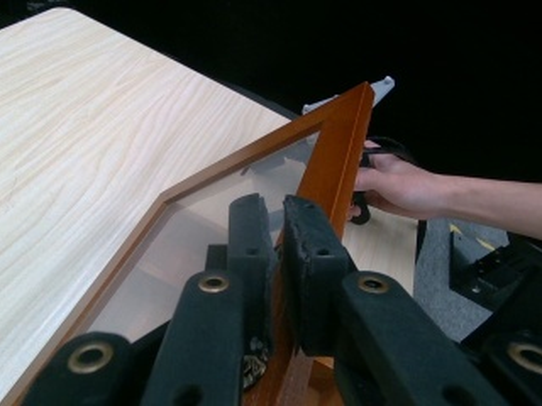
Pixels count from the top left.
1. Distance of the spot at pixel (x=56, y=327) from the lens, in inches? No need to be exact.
approximately 11 inches
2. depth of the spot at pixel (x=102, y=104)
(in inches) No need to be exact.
approximately 17 inches
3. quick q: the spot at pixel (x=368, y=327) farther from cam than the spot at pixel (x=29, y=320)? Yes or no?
no
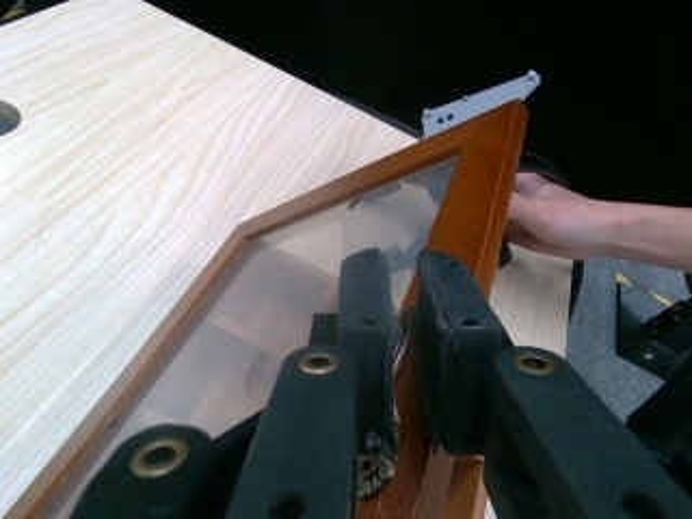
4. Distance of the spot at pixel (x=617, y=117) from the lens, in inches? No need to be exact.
approximately 23 inches
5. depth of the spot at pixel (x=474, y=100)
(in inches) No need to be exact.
approximately 13 inches
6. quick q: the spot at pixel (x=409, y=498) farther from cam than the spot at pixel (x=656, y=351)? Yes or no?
no
